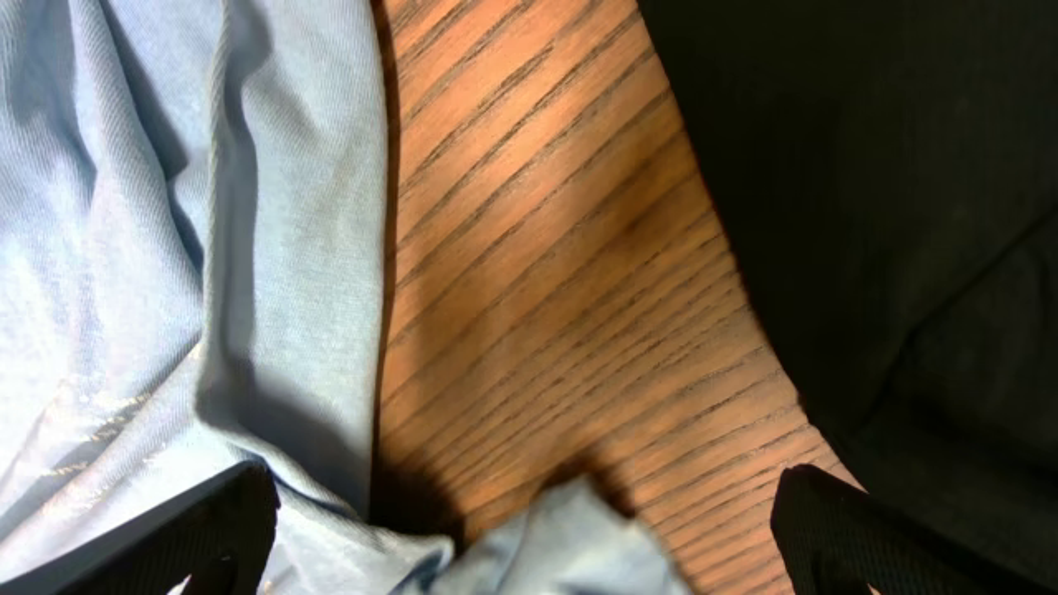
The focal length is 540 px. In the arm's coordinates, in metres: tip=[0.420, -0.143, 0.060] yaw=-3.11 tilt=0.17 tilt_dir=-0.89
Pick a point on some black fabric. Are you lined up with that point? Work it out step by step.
Black fabric: at (868, 106)
Spot straight below the gripper: (548, 349)
Gap right in the picture: about 0.076 m
Gap up in the picture: about 0.068 m
Picture right, in the arm's axes = (cos(yaw), sin(yaw)) = (cos(-3.11), sin(-3.11)) = (-1.000, -0.032)
Picture up, in the arm's axes = (-sin(yaw), cos(yaw)) = (0.032, -1.000)
Move = gap right * picture right + gap up * picture up = 0.076 * (-1.000, -0.032) + 0.068 * (0.032, -1.000) = (-0.074, -0.070) m
New position = tip + move = (0.420, -0.143) + (-0.074, -0.070) = (0.346, -0.213) m
Distance to move = sqrt((-0.074)^2 + (-0.070)^2) = 0.102 m
Lined up (within 0.02 m)? 0.102 >= 0.02, so no
